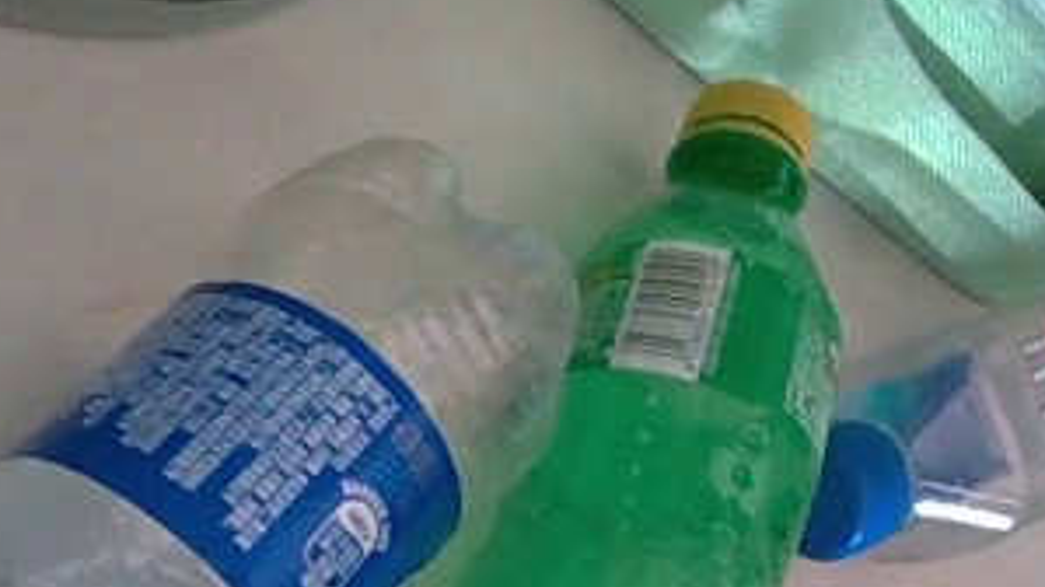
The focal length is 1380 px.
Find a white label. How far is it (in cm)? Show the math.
Pixel: (679, 284)
Endpoints: (630, 296), (713, 322)
Size in the image = sqrt((713 - 630)^2 + (322 - 296)^2) = 87 px
True size: about 1.7 cm
Depth = focal length * true size / size in the image = 1380 * 1.7 / 87 = 27.0 cm
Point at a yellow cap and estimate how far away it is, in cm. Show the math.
Pixel: (742, 103)
Endpoints: (692, 106), (812, 130)
Size in the image = sqrt((812 - 692)^2 + (130 - 106)^2) = 122 px
True size: about 2.7 cm
Depth = focal length * true size / size in the image = 1380 * 2.7 / 122 = 30.5 cm
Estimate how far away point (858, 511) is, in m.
0.30
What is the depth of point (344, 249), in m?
0.20
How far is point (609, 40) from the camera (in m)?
0.34
